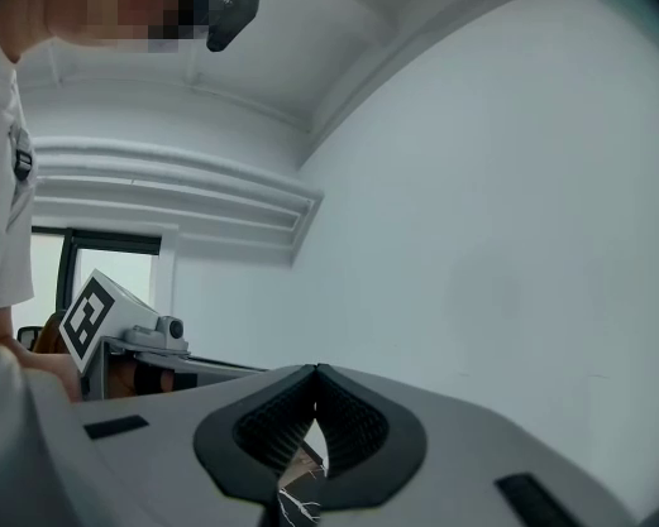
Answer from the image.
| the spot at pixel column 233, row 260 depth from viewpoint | 137.5 centimeters. |
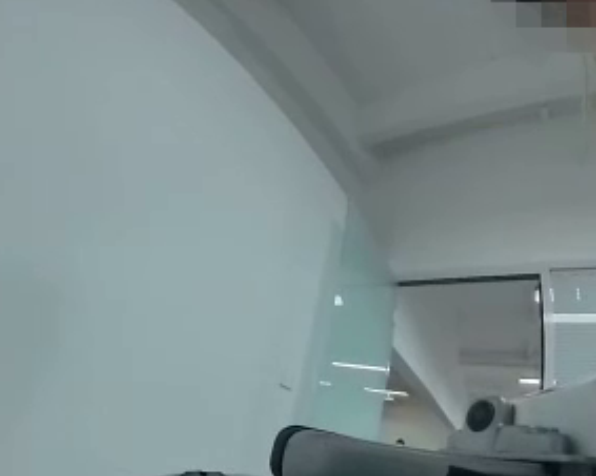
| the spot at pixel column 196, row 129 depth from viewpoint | 102.7 centimeters. |
